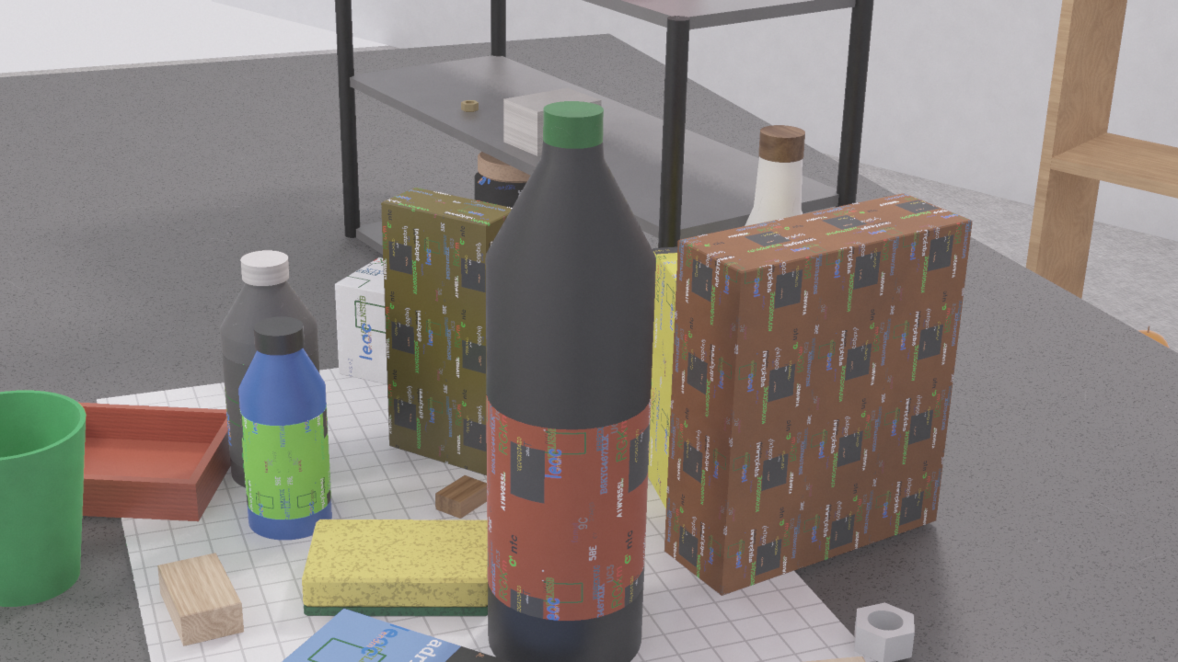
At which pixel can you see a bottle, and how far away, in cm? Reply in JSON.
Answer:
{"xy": [284, 434], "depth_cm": 98.1}

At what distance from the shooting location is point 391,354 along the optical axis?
3.605ft

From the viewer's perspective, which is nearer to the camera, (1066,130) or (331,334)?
(331,334)

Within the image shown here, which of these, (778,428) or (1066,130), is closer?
(778,428)

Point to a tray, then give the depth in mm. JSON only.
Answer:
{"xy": [155, 456], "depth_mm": 1103}

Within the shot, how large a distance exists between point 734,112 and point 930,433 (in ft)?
3.299

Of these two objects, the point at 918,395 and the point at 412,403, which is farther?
the point at 412,403

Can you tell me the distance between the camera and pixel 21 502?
90.7 centimetres

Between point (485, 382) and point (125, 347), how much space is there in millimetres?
375

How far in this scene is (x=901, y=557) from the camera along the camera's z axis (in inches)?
39.81

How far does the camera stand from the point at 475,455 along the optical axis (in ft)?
3.579

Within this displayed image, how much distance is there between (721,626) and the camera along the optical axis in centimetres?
93.1

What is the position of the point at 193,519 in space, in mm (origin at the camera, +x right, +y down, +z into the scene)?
(-254, 121, 1029)

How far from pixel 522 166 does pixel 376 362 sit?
188 millimetres

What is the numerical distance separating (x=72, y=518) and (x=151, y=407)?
18.5cm

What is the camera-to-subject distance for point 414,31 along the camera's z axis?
17.789 ft

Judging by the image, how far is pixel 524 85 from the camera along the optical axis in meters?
1.446

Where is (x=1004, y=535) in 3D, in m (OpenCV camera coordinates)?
(0.269, 0.133, 1.039)

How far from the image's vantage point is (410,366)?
3.587 ft
